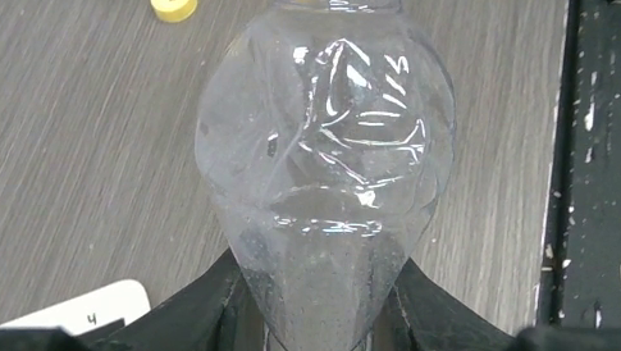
<question>In this picture, how far from the camera is the point at 395,296? Tell me briefly.</question>
<answer>Looks like 9.7 cm.</answer>
<question>depth of the point at 455,182
Tell me briefly.</question>
<answer>Somewhere near 31.5 cm.</answer>
<question>The point at 598,176 — depth? Tell me briefly.</question>
<answer>Somewhere near 30.5 cm.</answer>
<question>How far is the point at 200,195 located from the point at 85,331? Tell me briefly.</question>
<answer>~9.8 cm</answer>
<question>distance the point at 598,176 and the point at 231,259
Tell me briefly.</question>
<answer>25.9 cm</answer>
